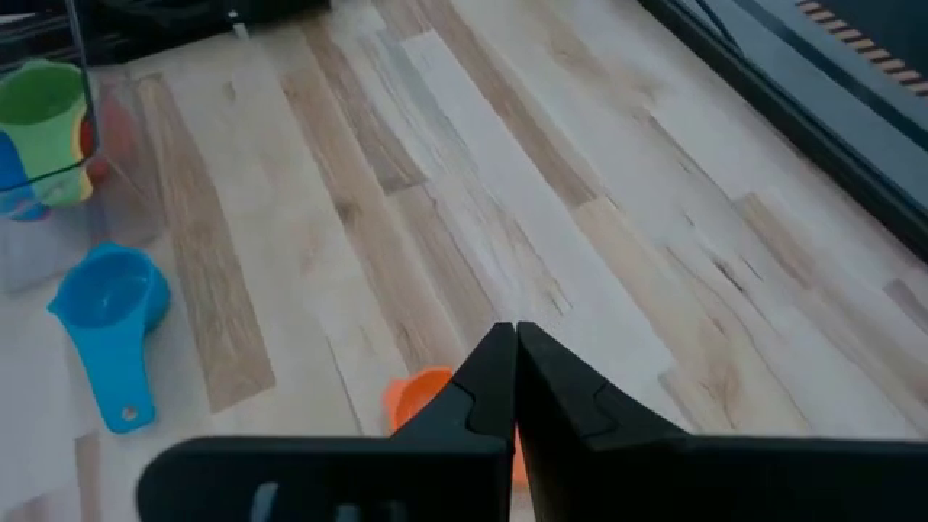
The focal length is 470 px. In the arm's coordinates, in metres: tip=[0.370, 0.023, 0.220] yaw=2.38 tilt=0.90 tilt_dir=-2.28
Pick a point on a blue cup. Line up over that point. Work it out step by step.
Blue cup: pixel (108, 305)
Spot straight below the gripper: (508, 470)
Offset right in the picture ≈ -0.301 m
Offset up in the picture ≈ 0.113 m
Picture right, in the arm's axes = (cos(yaw), sin(yaw)) = (cos(2.38), sin(2.38)) = (-0.724, 0.690)
Picture up, in the arm's axes = (-sin(yaw), cos(yaw)) = (-0.690, -0.724)
Move = offset right × picture right + offset up × picture up = -0.301 × (-0.724, 0.690) + 0.113 × (-0.690, -0.724) = (0.140, -0.290) m
New position = tip + move = (0.370, 0.023) + (0.140, -0.290) = (0.510, -0.267) m
Distance to move = √(0.140² + (-0.290)²) = 0.322 m
Already lined up (within 0.02 m)? 0.322 ≥ 0.02, so no
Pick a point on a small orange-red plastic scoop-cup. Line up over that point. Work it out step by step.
Small orange-red plastic scoop-cup: pixel (411, 392)
Spot straight below the gripper: (508, 470)
Offset right in the picture ≈ -0.061 m
Offset up in the picture ≈ 0.044 m
Picture right, in the arm's axes = (cos(yaw), sin(yaw)) = (cos(2.38), sin(2.38)) = (-0.724, 0.690)
Picture up, in the arm's axes = (-sin(yaw), cos(yaw)) = (-0.690, -0.724)
Move = offset right × picture right + offset up × picture up = -0.061 × (-0.724, 0.690) + 0.044 × (-0.690, -0.724) = (0.014, -0.074) m
New position = tip + move = (0.370, 0.023) + (0.014, -0.074) = (0.384, -0.051) m
Distance to move = √(0.014² + (-0.074)²) = 0.075 m
Already lined up (within 0.02 m)? 0.075 ≥ 0.02, so no
